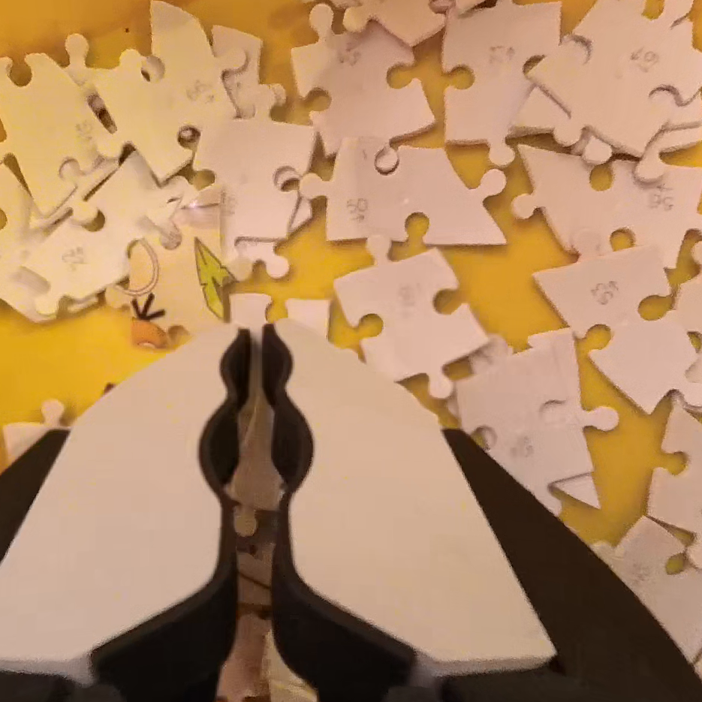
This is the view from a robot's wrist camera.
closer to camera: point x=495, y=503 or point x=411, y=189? point x=495, y=503
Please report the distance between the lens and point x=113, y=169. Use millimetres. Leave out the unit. 141
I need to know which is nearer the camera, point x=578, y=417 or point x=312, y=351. point x=312, y=351
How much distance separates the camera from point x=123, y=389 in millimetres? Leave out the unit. 98
